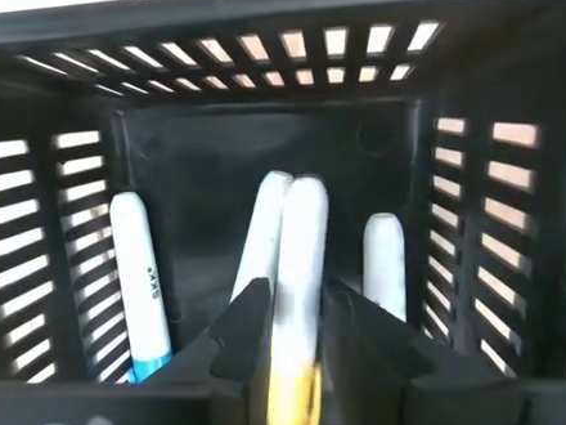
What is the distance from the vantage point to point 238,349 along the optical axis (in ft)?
0.222

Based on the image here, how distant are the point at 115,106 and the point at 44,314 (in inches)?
2.24

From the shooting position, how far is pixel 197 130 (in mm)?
115

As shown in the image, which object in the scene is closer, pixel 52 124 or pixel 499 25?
pixel 499 25

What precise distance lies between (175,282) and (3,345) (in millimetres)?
50

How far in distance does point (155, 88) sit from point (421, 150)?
68 millimetres

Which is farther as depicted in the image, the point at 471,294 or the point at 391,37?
the point at 471,294

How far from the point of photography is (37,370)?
0.096 metres

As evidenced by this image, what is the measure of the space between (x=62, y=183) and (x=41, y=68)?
0.031m

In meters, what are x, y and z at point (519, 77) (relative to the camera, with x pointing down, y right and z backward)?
(-0.021, 0.037, -0.069)

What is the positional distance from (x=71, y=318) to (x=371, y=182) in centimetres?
8.7

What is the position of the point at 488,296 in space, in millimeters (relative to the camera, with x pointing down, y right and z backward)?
(17, 41, -85)

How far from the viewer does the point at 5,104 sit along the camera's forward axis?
0.083m

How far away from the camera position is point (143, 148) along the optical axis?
11.8 cm

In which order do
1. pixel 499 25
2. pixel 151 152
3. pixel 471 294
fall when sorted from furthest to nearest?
1. pixel 151 152
2. pixel 471 294
3. pixel 499 25

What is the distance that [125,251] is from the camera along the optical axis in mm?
116

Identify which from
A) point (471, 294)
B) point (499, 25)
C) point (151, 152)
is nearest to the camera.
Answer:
point (499, 25)

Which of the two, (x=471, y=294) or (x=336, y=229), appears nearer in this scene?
(x=471, y=294)

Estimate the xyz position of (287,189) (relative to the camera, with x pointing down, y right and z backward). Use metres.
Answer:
(-0.006, 0.001, -0.108)

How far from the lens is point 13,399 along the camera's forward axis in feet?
0.111

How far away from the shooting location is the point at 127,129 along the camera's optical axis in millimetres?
117

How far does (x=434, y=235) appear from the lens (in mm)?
107
